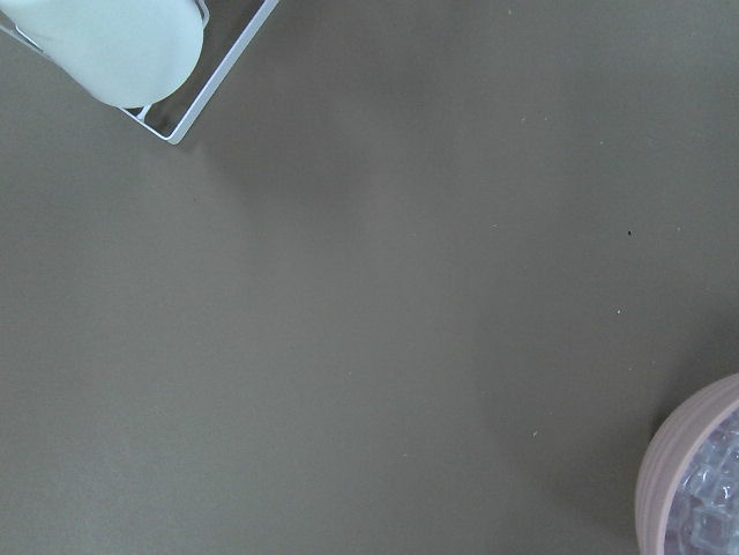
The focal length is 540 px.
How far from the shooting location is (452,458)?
0.370m

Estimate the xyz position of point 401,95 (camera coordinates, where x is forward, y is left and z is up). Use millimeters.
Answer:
(364, -21, 125)

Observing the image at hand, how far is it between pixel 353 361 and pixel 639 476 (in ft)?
0.635

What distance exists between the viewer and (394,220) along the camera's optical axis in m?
0.366

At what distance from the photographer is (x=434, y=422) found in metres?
0.370

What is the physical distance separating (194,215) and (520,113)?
232mm

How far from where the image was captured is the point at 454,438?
1.213 ft

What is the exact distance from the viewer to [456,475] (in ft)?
1.216

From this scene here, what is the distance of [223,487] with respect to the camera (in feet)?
1.224

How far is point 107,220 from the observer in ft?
1.212

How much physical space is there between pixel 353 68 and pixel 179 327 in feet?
0.699

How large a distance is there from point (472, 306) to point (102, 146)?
0.277 meters

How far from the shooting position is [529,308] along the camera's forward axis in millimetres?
367

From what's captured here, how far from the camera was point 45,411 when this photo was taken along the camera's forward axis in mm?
374

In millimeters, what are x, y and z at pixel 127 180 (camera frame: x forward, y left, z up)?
(368, 166, 68)

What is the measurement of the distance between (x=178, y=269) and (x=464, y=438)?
0.229 m

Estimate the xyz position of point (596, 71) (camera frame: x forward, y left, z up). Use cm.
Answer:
(36.1, -15.2, 14.1)

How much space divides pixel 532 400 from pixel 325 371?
0.144 m
